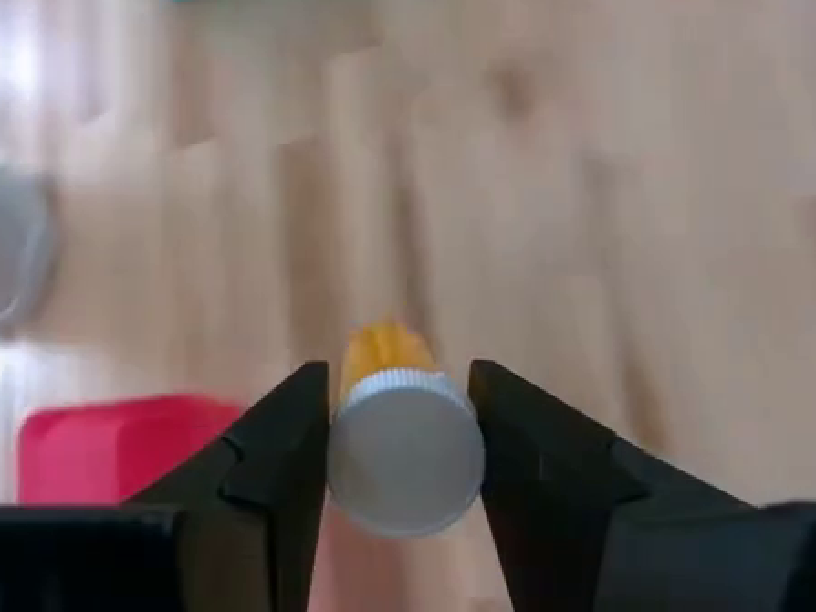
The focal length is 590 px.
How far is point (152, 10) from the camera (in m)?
0.438
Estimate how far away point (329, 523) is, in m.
0.328
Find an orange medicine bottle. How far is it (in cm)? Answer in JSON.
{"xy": [402, 452], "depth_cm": 8.9}
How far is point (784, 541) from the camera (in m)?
0.040
